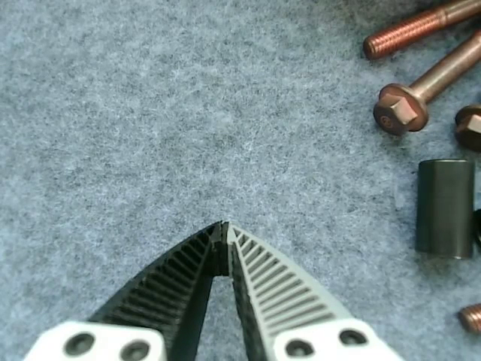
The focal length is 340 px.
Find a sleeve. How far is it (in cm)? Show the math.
Location: (444, 207)
Edges: (444, 255), (446, 159)
Size in pixels = √((446 - 444)² + (255 - 159)²) = 96 px
Actual size ≈ 3.3 cm
Distance from the camera = focal length × actual size / size in pixels = 340 × 3.3 / 96 = 11.7 cm
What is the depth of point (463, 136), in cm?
12.6
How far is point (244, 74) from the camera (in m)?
0.136
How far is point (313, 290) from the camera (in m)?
0.089
